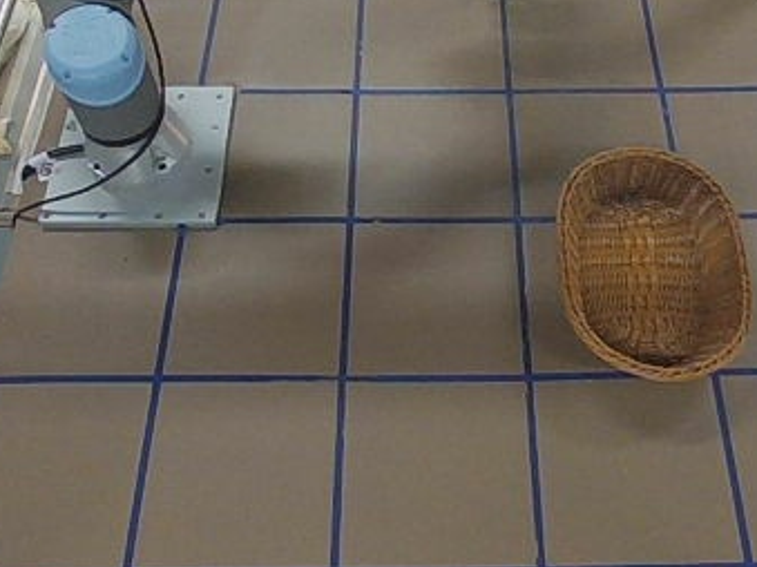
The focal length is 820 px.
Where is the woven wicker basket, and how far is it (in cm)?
(655, 257), 112.7 cm
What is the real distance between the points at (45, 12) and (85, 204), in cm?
26.4
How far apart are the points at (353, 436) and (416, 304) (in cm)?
19.8
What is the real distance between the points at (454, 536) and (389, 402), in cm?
18.4
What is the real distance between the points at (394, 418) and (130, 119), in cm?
52.4
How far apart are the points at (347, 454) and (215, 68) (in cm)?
67.2
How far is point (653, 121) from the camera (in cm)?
126.4
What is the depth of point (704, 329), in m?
1.07
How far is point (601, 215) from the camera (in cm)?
116.7
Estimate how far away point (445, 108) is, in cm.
128.4
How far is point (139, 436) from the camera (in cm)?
102.7
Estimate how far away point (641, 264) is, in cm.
112.3
